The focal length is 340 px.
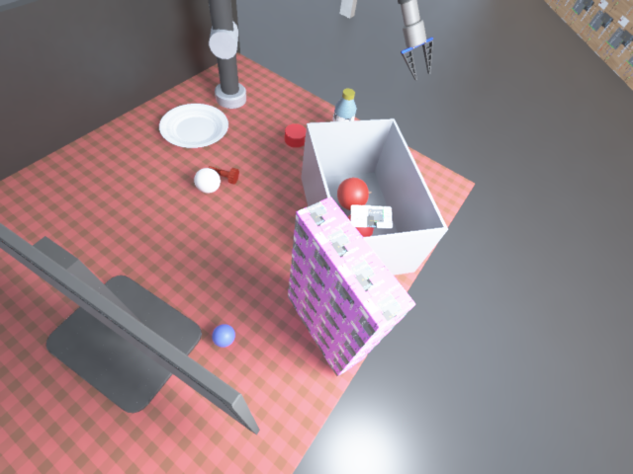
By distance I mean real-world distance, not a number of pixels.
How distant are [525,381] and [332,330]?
4.420 feet

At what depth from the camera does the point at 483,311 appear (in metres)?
1.594

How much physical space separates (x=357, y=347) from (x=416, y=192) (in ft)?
1.204

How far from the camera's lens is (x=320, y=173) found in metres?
0.648

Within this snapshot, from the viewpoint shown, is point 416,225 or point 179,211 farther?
point 179,211

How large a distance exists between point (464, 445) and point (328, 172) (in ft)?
3.845

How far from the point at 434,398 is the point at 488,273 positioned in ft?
2.307

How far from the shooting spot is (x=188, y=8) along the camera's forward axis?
896 mm

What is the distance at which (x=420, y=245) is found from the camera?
640mm

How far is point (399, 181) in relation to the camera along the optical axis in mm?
761

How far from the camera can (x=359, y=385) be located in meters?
1.357

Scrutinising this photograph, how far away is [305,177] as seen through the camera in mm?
808

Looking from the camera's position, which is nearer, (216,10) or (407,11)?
(216,10)

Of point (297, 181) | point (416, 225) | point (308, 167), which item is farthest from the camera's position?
point (297, 181)

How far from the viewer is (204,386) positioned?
0.190m

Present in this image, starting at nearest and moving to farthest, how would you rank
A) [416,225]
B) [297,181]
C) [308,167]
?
[416,225], [308,167], [297,181]

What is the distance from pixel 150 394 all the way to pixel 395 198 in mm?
620

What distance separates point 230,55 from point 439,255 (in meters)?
1.344

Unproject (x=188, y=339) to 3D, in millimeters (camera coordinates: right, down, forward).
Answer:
(-231, 185, 611)

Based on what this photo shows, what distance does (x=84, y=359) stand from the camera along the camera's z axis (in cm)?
57.4

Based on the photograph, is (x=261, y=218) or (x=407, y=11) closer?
(x=261, y=218)

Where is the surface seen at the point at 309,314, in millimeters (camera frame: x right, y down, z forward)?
(-13, 137, 600)

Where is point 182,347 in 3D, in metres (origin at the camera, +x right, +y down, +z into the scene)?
(-0.238, 0.196, 0.603)
